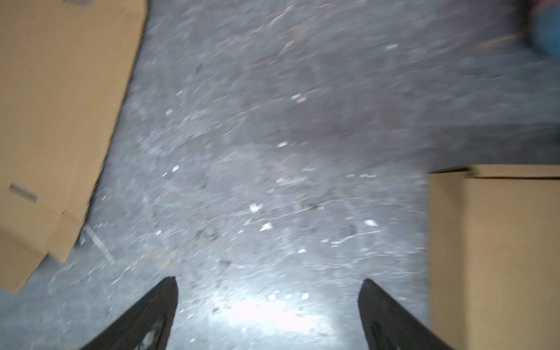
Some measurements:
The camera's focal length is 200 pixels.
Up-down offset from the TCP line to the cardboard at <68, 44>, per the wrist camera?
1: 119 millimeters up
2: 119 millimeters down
1: 119 millimeters up
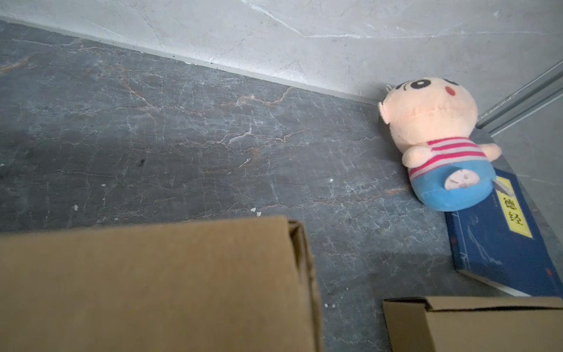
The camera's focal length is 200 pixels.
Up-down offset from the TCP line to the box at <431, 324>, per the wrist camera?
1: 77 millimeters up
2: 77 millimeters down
2: 77 millimeters down
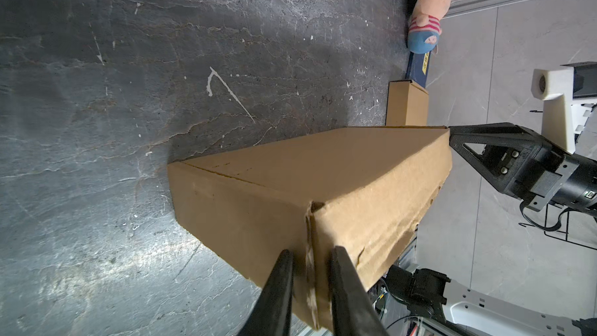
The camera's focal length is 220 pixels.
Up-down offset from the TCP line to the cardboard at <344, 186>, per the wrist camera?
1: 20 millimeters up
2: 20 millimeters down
1: 20 millimeters up
